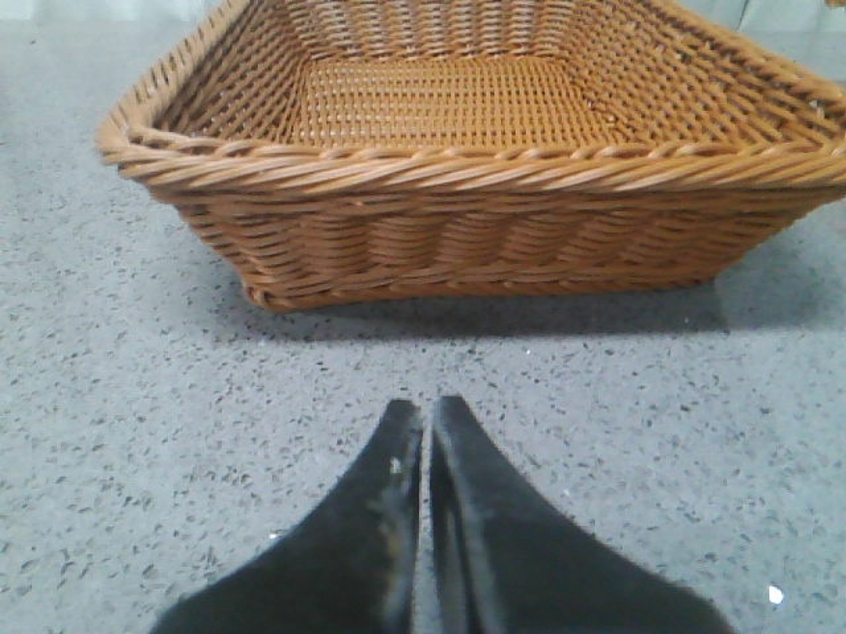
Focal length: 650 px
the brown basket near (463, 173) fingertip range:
0.087 m
